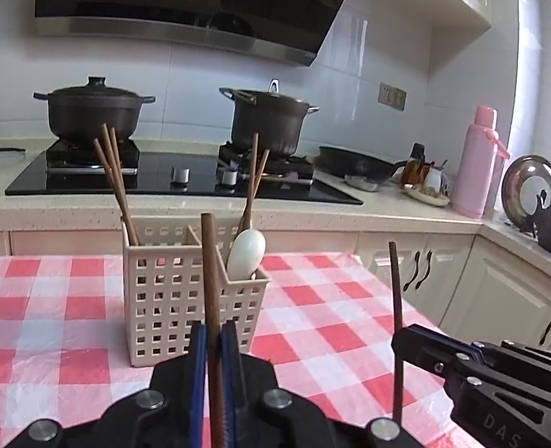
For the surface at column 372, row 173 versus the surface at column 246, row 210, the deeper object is the surface at column 372, row 173.
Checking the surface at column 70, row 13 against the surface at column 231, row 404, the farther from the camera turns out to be the surface at column 70, row 13.
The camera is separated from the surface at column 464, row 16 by 1.123 m.
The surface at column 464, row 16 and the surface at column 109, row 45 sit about 1.396 m from each other.
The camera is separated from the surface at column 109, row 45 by 0.879 m.
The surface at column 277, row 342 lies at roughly 0.423 m from the camera.
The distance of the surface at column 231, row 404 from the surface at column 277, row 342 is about 0.358 m.
